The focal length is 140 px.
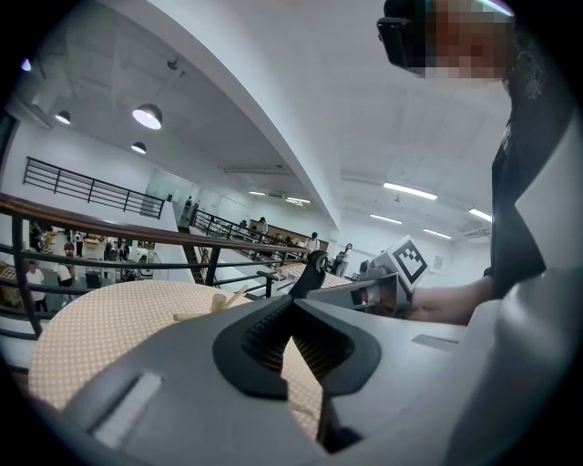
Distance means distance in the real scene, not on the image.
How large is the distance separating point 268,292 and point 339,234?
536.0 cm

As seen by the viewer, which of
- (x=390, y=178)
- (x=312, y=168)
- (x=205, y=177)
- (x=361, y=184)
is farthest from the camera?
(x=205, y=177)

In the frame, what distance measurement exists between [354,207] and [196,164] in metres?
7.43

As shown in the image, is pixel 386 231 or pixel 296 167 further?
pixel 386 231

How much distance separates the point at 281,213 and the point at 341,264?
11.750ft

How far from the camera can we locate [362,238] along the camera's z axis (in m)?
5.93

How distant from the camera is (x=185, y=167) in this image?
4669 mm

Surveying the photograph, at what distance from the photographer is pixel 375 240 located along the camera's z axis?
5.76 metres

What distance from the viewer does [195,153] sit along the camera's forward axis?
471.6 cm

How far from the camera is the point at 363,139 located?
256.8cm

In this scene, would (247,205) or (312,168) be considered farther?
(247,205)

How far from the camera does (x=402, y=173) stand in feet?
10.08

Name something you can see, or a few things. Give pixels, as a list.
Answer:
- dark metal railing (137,266)
- clothes hanger (214,303)

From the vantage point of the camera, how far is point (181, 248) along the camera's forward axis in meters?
3.16

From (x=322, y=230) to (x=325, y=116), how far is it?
15.308 ft

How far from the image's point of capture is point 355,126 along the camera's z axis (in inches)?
90.14

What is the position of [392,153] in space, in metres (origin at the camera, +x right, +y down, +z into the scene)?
(2.386, -1.867, 2.594)

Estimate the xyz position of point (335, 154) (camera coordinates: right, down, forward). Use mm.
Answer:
(1183, -2104, 3366)
